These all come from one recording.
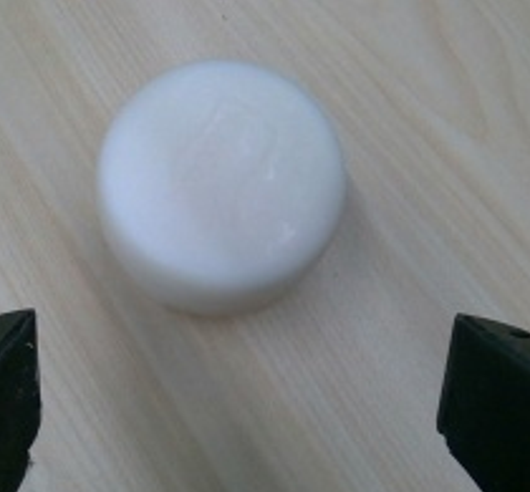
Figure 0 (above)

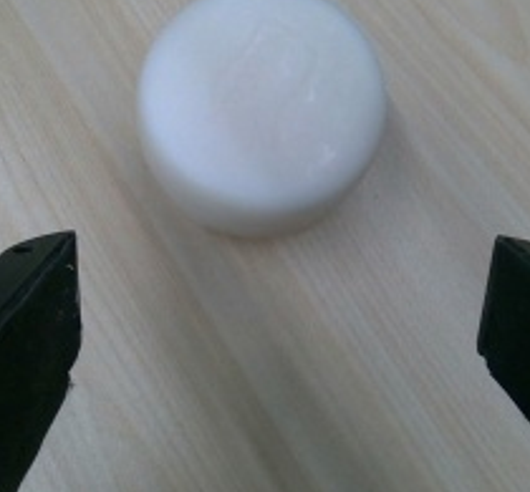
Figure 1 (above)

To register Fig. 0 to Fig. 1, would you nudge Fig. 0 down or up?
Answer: Up
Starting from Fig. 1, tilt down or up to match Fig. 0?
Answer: Up
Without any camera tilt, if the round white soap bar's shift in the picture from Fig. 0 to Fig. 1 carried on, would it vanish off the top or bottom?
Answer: Top
